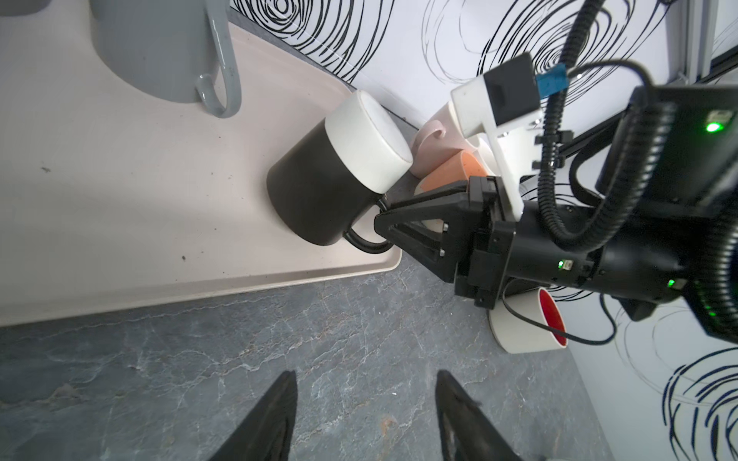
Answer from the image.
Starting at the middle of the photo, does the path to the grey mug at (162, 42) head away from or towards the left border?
towards
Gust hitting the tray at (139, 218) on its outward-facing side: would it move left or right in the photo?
right
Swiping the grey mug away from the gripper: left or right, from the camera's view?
left
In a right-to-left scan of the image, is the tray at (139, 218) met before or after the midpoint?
after
